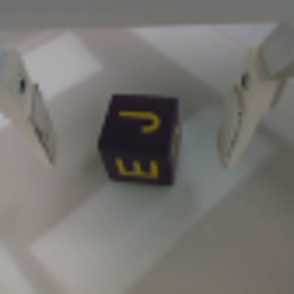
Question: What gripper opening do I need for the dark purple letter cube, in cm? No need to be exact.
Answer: approximately 4 centimetres

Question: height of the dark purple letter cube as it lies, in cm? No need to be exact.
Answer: approximately 4 centimetres

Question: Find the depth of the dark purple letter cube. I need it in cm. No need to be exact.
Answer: approximately 17 centimetres

